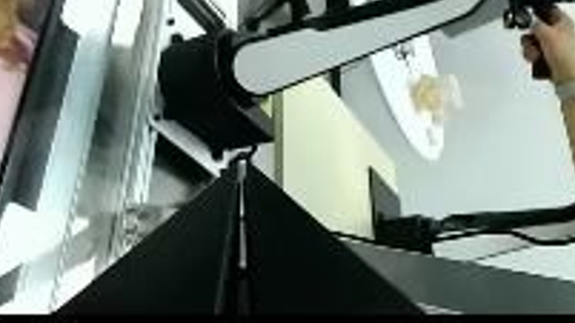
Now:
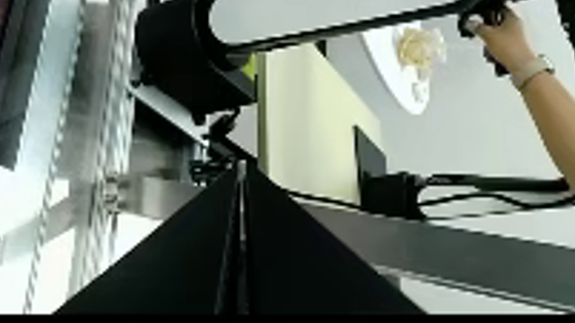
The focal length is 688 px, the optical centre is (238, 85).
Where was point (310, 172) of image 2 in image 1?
[324, 212]
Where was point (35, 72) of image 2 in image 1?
[63, 104]
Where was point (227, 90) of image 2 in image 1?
[246, 127]
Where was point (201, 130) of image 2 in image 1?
[219, 165]
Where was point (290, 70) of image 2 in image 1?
[306, 110]
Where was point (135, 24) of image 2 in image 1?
[159, 61]
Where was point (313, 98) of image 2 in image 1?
[328, 139]
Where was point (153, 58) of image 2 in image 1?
[175, 93]
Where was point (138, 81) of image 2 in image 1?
[160, 115]
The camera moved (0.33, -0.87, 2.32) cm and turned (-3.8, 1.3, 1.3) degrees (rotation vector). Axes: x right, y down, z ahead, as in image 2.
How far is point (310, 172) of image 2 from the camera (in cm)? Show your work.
Same point in image 1: (324, 212)
Lens distortion: small
With the camera's turn undone = (324, 212) rotated by (3.8, -1.3, -1.3) degrees = (310, 163)
Shift in y = 163 - 172 = -9 px, too small to triangulate
Estimated depth ≈ 96.7 cm
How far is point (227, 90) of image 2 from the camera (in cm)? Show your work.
Same point in image 1: (246, 127)
Lens distortion: small
With the camera's turn undone = (246, 127) rotated by (3.8, -1.3, -1.3) degrees = (231, 81)
Shift in y = 81 - 90 = -9 px, too small to triangulate
Estimated depth ≈ 71.2 cm
